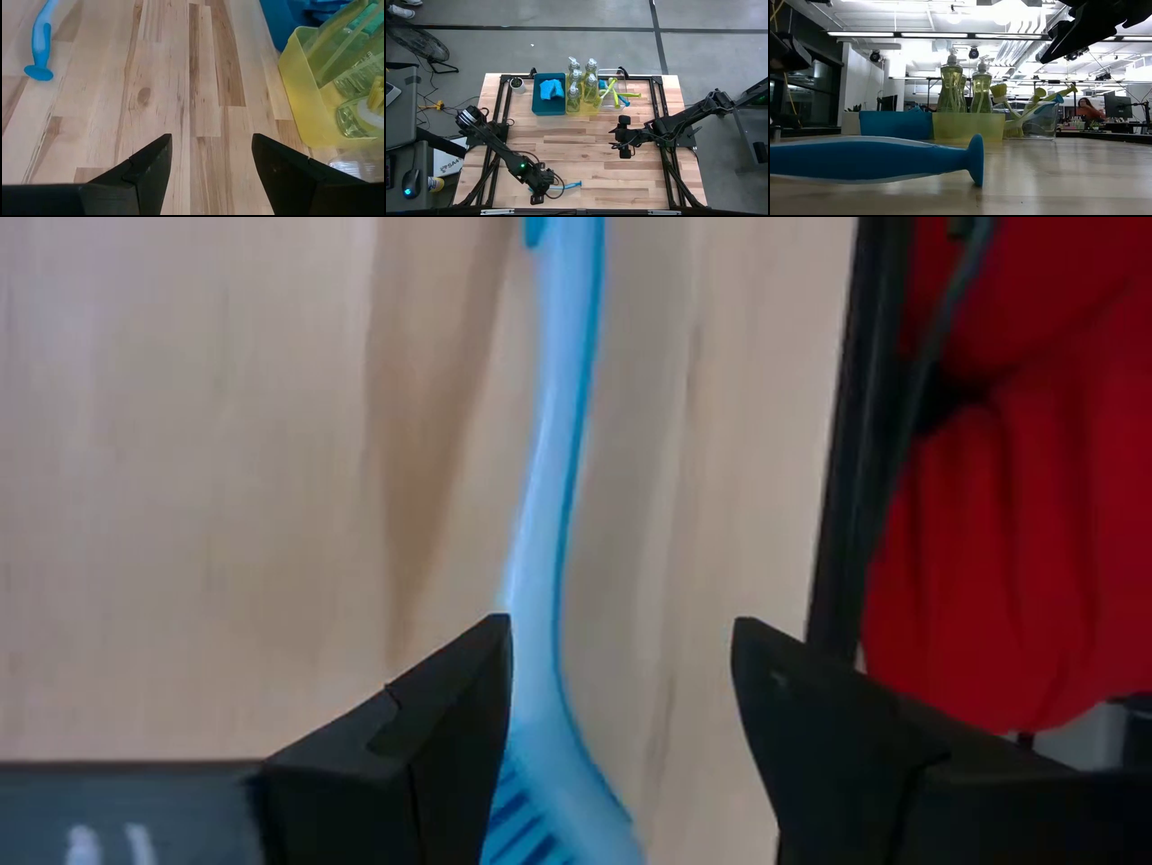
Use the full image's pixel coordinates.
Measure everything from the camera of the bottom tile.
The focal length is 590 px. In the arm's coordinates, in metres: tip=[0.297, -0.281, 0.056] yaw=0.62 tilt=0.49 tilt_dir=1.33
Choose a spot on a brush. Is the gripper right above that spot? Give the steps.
Brush: pixel (549, 488)
Where the gripper would land: (553, 614)
Offset right in the image ≈ -0.001 m
Offset up in the image ≈ 0.033 m
Image right, in the arm's axes = (cos(yaw), sin(yaw)) = (cos(0.62), sin(0.62)) = (0.814, 0.581)
Image up, in the arm's axes = (-sin(yaw), cos(yaw)) = (-0.581, 0.814)
Move = offset right · image right + offset up · image up = -0.001 · (0.814, 0.581) + 0.033 · (-0.581, 0.814) = (-0.020, 0.026) m
Goal = tip + move = (0.297, -0.281) + (-0.020, 0.026) = (0.277, -0.255) m
Length of the move = √((-0.020)² + 0.026²) = 0.033 m
Lined up (within 0.02 m)? 0.033 ≥ 0.02, so no
